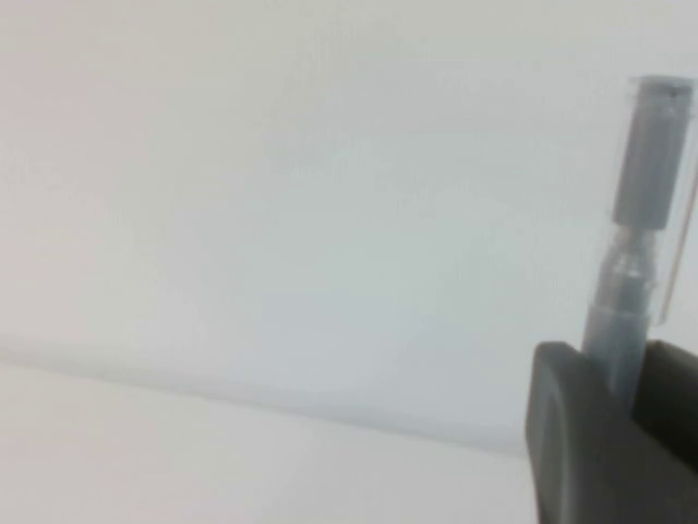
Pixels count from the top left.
Question: whether the spot at pixel <428, 417> is farther from the viewer than the spot at pixel <423, 94>
Write 1 for yes and 0 for no.
Answer: 1

Question: Now determine: the spot at pixel <148, 302> or the spot at pixel <672, 429>, which is farther from the camera?
Answer: spot at pixel <148, 302>

Question: Is the spot at pixel <417, 475> further back in the scene than the spot at pixel <85, 139>? Write 1 for yes and 0 for no.
Answer: 0

Question: Distance of the spot at pixel <370, 359> from the lens, in centimeters?
Answer: 53.5

Question: How far from the spot at pixel <672, 429> is the spot at pixel <85, 139>, in centimeters?
Answer: 55.8

